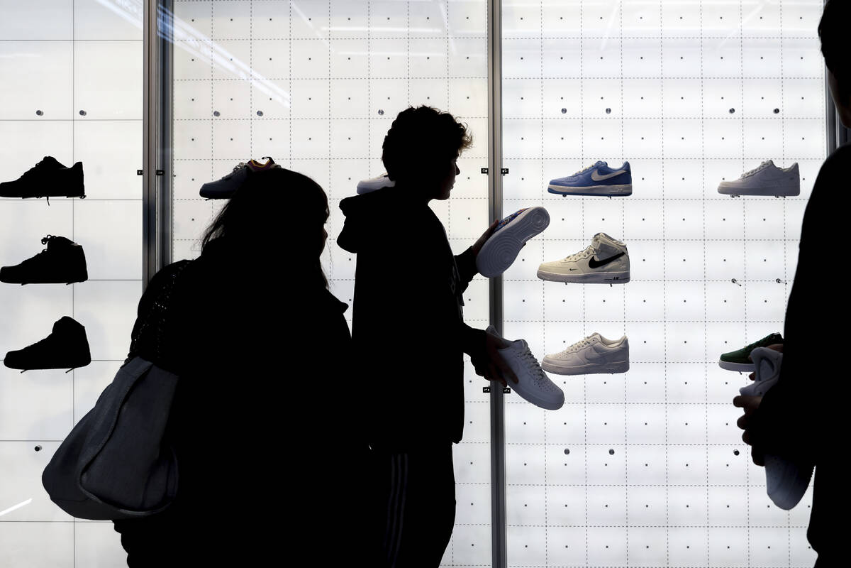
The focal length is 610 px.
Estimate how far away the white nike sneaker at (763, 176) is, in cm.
289.8
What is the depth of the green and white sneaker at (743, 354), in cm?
283.0
